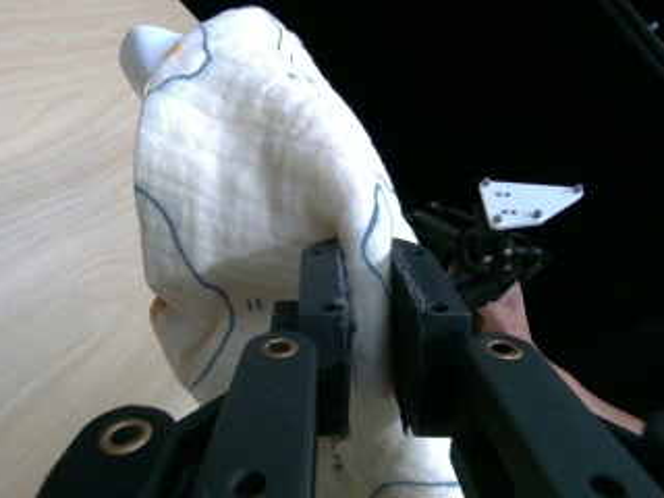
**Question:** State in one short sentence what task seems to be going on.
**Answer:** A gripper seems to be picking up or moving a patterned cloth.

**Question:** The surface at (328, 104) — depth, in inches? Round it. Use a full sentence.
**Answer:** From the look of it, the surface at (328, 104) is 5 inches from the camera.

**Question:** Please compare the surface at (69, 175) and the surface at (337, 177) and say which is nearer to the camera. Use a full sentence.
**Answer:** Between the surface at (69, 175) and the surface at (337, 177), the one more in the foreground is the surface at (337, 177).

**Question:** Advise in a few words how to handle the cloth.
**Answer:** Pinch it gently, avoid snagging

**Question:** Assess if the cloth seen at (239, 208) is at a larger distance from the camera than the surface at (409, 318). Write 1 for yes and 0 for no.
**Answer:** 1

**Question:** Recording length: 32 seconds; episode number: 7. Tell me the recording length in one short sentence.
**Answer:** The recording is 32 seconds long.

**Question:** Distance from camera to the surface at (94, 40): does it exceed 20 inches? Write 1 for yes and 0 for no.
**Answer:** 0

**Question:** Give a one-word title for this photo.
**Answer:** Gripping

